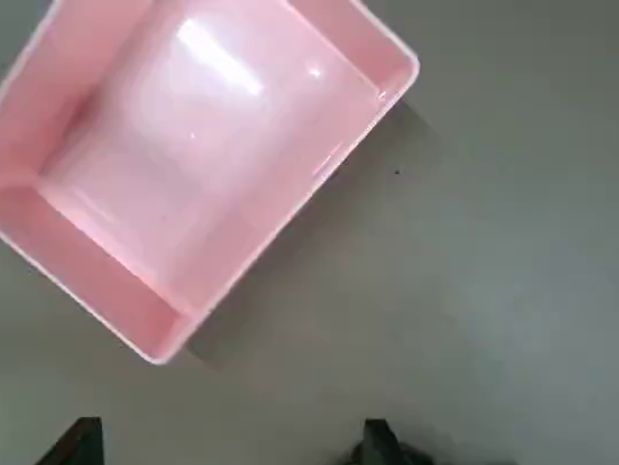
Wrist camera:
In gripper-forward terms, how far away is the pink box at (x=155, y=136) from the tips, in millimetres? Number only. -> 305
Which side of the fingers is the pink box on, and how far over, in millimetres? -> left: 101
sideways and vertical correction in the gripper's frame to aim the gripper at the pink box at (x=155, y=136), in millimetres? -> left: 101; up: 157
